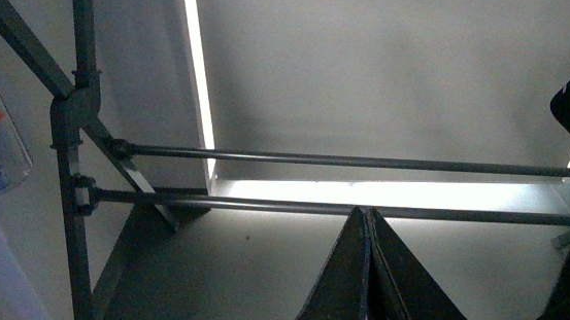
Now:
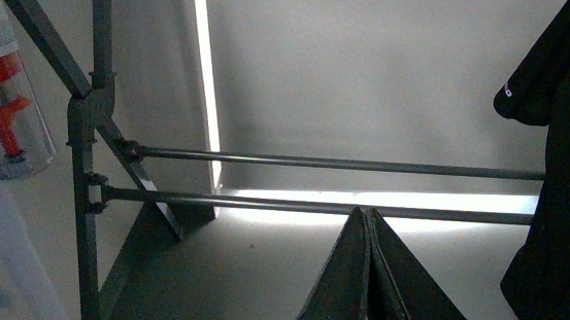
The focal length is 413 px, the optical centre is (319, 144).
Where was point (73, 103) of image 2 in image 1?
[56, 105]
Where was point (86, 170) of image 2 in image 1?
[72, 172]
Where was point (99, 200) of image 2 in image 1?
[87, 202]
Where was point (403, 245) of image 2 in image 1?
on the gripper
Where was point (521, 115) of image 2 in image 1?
moved
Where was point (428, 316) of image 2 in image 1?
on the gripper
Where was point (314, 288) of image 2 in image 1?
on the gripper
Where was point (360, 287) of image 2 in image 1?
on the gripper
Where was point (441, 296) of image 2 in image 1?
on the gripper
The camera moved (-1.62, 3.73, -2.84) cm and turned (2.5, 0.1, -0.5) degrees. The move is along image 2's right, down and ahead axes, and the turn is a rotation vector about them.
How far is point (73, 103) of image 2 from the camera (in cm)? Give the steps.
In image 1: (56, 105)
Lens distortion: small
Without the rotation = (56, 105) rotated by (-2.5, -0.1, 0.5) degrees = (56, 121)
Parallax in y = 121 - 103 = 18 px
Pixels from centre = 121 - 144 = -23 px
Depth = (focal length × move down - pixels from centre × move ahead) / parallax = (413 × 3.73 - (-23) × (-2.84)) / 18 = (1540.49 - 65.32) / 18 = 1475.17 / 18 = 82.0 cm
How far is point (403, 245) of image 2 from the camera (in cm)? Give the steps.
In image 1: it moves with the camera, so can't triangulate
Depth ≈ 8.5 cm
